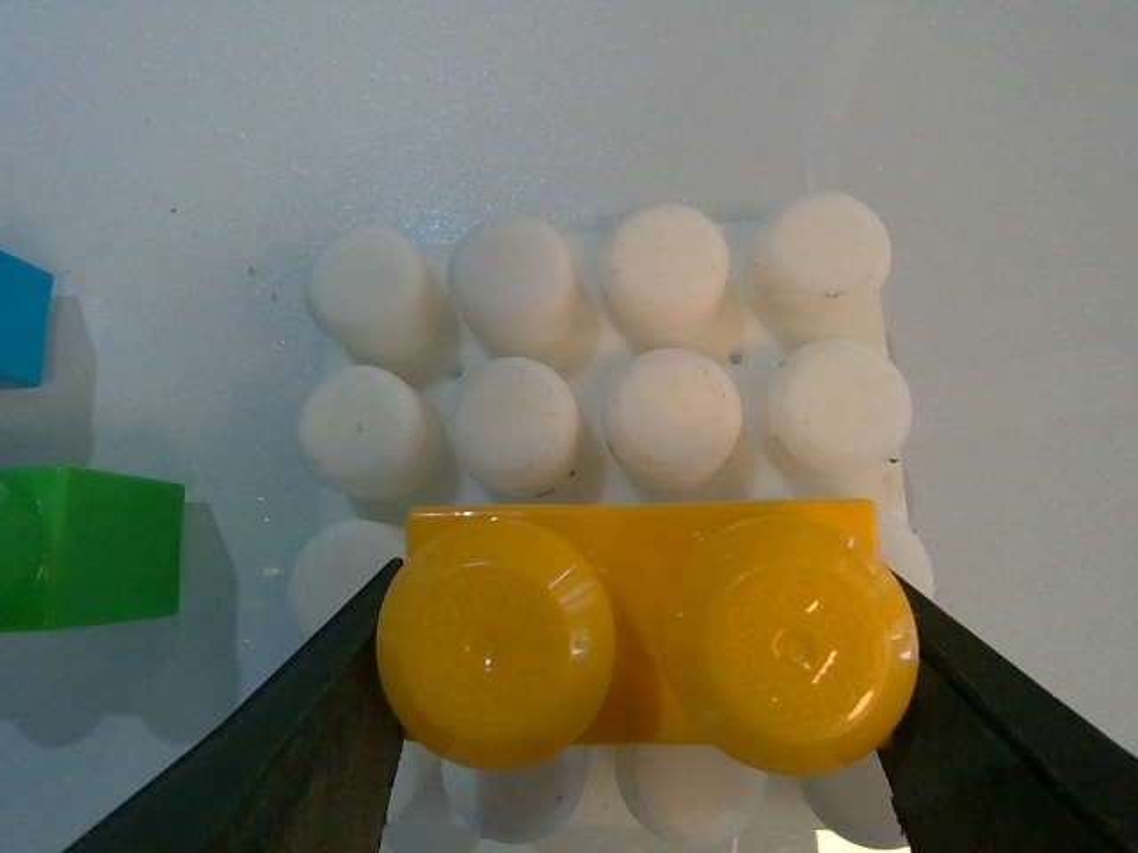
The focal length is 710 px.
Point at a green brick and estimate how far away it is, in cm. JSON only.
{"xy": [91, 548], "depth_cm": 13.7}
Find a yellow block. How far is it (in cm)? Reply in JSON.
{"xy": [641, 633], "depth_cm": 8.4}
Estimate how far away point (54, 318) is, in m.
0.184
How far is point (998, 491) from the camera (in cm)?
15.0
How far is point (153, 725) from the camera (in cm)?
16.0
